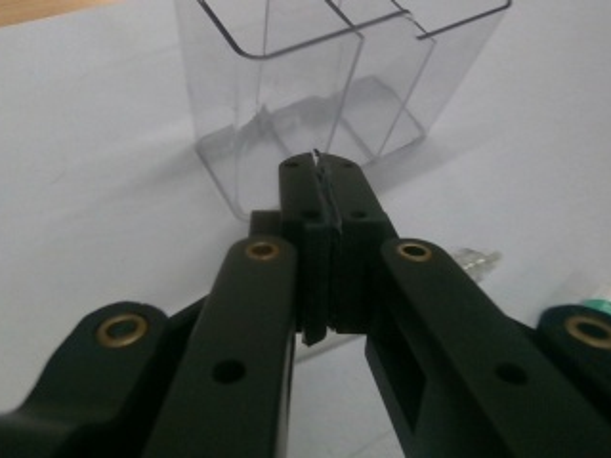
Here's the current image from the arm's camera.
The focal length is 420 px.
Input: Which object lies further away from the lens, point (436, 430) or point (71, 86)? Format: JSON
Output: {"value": "point (71, 86)"}
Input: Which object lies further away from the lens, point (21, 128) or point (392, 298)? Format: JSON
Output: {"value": "point (21, 128)"}
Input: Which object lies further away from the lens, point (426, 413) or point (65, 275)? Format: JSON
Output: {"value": "point (65, 275)"}
